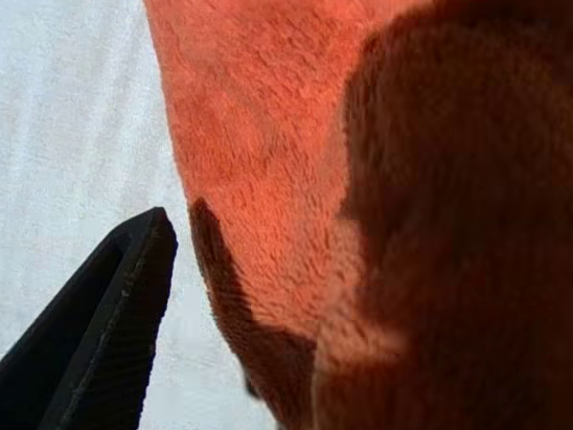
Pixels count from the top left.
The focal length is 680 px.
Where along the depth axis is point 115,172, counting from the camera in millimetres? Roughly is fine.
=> 186
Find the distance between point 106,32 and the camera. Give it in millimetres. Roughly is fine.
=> 179
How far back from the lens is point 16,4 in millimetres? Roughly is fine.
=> 184
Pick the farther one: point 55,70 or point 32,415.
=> point 55,70
